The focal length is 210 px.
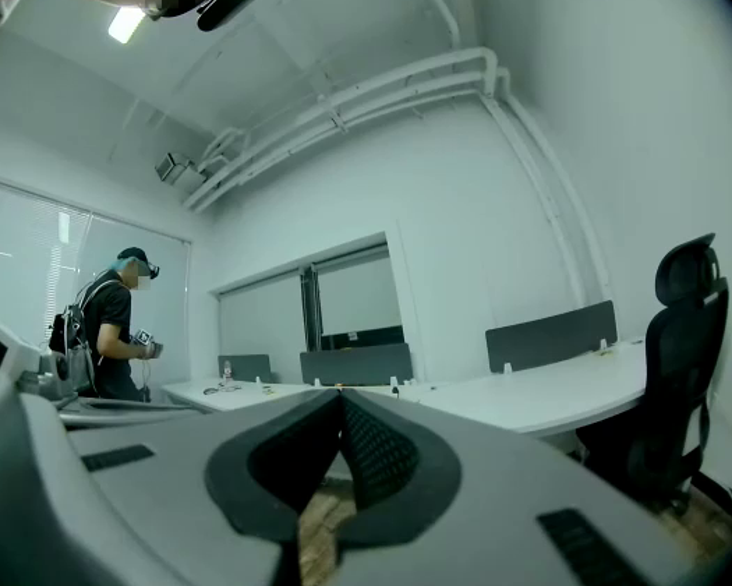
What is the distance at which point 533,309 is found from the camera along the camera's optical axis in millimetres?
1081

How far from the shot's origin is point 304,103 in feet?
5.461

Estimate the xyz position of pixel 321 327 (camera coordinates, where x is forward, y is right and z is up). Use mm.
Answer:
(1724, -369, -287)

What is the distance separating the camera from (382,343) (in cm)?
153.5

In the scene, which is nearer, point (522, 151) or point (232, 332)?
point (522, 151)

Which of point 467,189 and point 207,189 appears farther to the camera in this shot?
point 207,189

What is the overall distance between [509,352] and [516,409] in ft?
1.550

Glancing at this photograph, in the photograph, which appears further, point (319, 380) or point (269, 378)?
point (269, 378)

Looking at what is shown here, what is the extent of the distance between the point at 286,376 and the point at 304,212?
1450 mm

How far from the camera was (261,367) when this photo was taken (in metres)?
1.594

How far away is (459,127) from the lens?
1.348m

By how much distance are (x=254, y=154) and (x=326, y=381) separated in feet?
6.517

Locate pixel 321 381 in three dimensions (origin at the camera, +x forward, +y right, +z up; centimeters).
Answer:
(138.0, -30.0, -61.4)

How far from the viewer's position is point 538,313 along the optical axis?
1.067m

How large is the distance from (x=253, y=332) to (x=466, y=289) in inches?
75.07

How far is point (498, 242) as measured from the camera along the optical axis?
1.191 meters

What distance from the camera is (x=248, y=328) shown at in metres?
1.950
